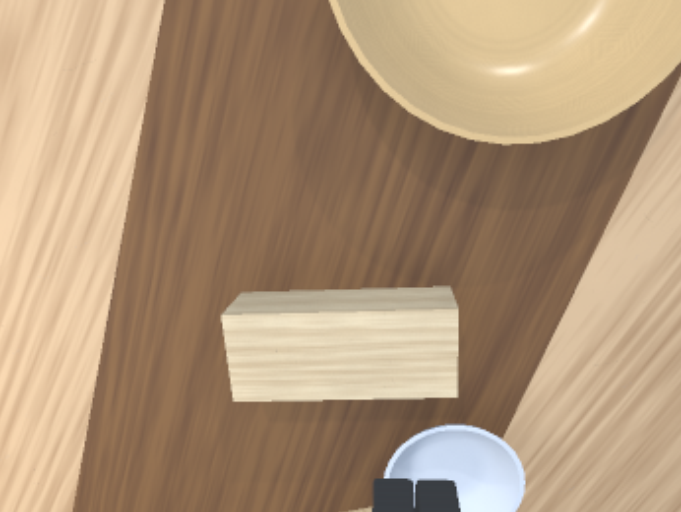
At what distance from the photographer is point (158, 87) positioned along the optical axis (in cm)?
27.3

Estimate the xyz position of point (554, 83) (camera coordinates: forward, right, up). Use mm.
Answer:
(239, 100, 79)

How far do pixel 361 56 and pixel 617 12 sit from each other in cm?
12.0

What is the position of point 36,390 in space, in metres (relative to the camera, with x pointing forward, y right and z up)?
(0.324, -0.187, -0.085)

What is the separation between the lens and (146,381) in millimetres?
314

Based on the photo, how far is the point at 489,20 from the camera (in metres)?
0.25

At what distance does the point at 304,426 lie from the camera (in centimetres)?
31.2

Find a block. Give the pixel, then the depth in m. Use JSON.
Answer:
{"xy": [343, 345], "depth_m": 0.256}

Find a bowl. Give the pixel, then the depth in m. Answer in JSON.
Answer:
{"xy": [473, 469], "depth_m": 0.304}

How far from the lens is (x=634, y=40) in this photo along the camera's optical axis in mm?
226

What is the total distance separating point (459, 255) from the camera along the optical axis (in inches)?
10.93

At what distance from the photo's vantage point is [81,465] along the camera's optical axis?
13.13 inches

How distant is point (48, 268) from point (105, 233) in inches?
1.64

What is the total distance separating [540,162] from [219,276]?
184 mm

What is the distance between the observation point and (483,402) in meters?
0.30
